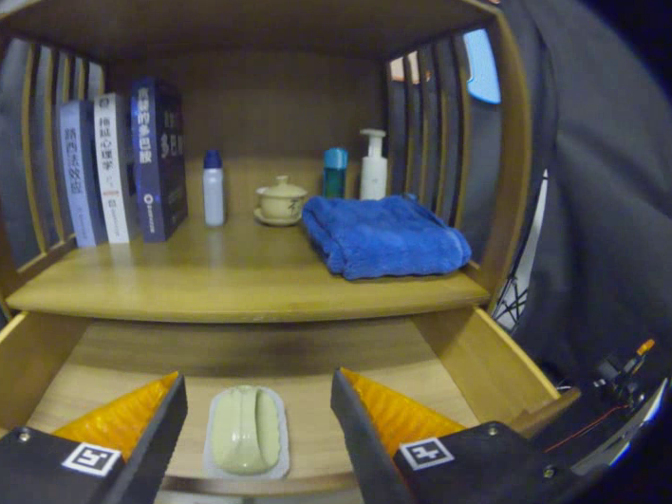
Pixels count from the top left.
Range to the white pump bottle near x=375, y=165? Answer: ~0.502 m
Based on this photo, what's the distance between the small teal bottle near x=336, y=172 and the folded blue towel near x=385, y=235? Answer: ~0.203 m
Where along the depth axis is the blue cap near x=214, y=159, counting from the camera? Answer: ~0.435 m
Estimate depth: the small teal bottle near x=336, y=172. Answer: ~0.481 m
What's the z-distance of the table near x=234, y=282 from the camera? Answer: ~0.294 m
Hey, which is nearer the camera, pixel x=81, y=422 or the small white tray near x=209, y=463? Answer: Pixel x=81, y=422
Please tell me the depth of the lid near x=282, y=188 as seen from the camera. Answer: ~0.470 m
